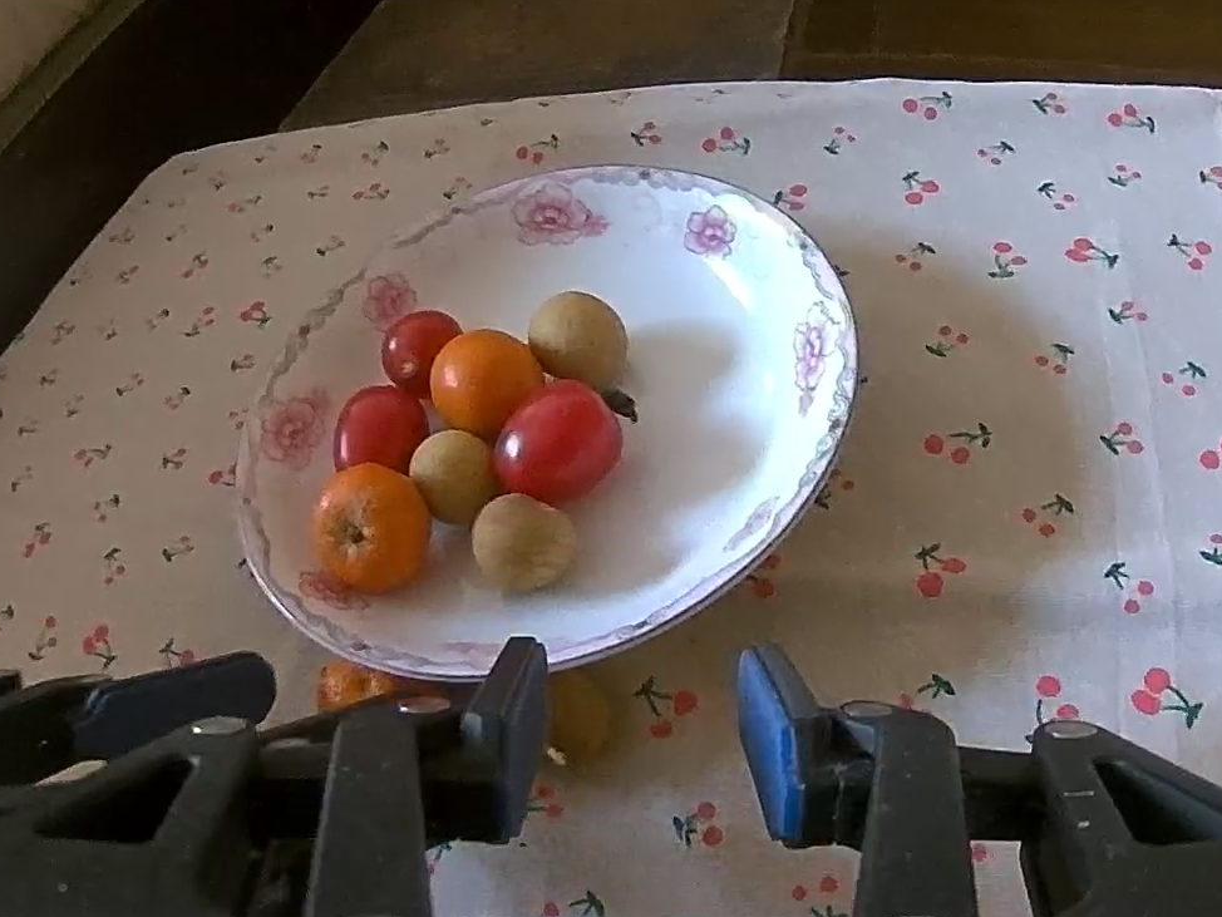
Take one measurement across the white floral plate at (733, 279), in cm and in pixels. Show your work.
True size ≈ 18.0 cm
Opposite edges: (284, 616), (807, 237)
Size in pixels = √((807 − 284)² + (616 − 237)²) = 646 px
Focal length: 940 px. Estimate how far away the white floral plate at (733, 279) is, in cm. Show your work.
Distance = focal length × true size ÷ size in pixels = 940 × 18.0 ÷ 646 = 26.2 cm
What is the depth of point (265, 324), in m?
0.357
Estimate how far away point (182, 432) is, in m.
0.329
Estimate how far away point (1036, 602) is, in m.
0.219
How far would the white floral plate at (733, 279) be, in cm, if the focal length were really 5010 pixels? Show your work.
Distance = focal length × true size ÷ size in pixels = 5010 × 18.0 ÷ 646 = 139.6 cm
